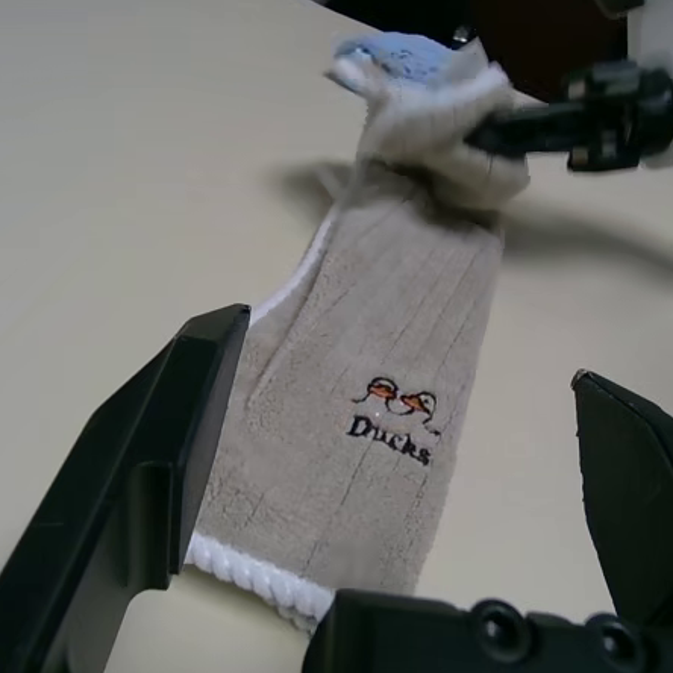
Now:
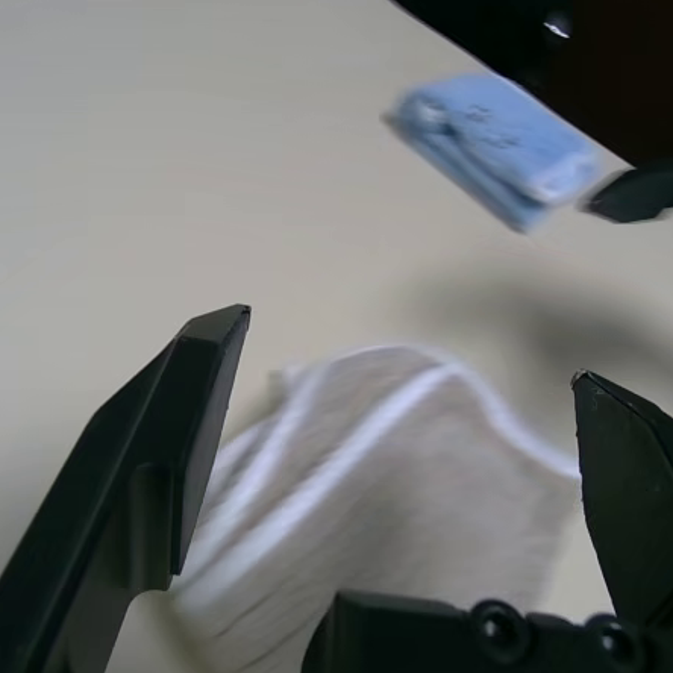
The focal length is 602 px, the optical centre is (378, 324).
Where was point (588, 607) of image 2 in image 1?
[547, 361]
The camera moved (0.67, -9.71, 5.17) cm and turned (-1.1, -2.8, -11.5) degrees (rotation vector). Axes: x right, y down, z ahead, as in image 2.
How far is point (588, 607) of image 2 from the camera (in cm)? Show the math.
Match in image 1: (547, 361)
Lens distortion: small
With the camera's turn undone = (547, 361) rotated by (1.1, 2.8, 11.5) degrees = (569, 386)
Disparity in y = 386 − 607 = -221 px
Pixels from centre = 386 − 324 = 62 px
Depth = (focal length × move down − pixels from centre × move ahead) / disparity = (602 × (-9.71) − 62 × 5.17) / (-221) = (-5845.42 − 320.54) / (-221) = -6165.96 / (-221) = 27.9 cm
